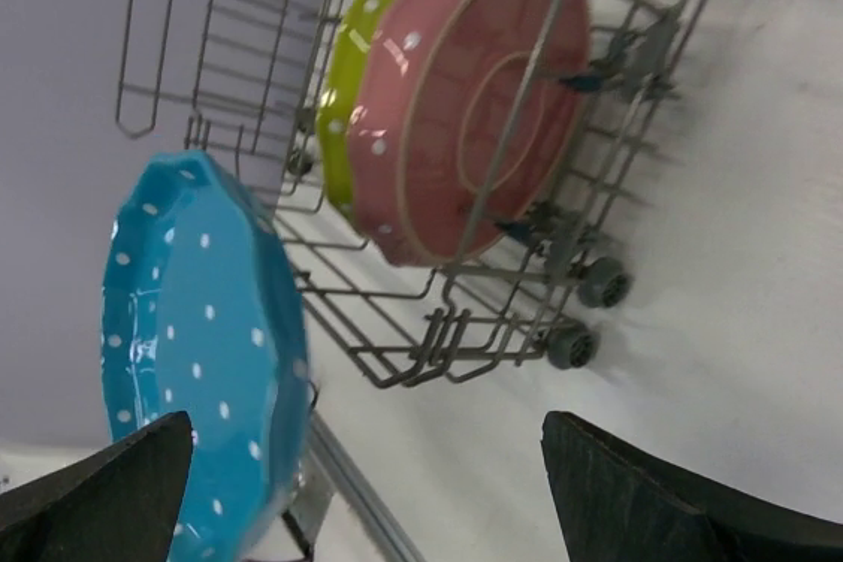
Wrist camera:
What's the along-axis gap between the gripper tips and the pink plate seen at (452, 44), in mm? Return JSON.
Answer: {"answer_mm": 194}
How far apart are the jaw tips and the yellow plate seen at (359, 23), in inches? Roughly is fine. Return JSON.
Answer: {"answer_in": 9}
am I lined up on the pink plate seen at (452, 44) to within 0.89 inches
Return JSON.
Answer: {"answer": false}
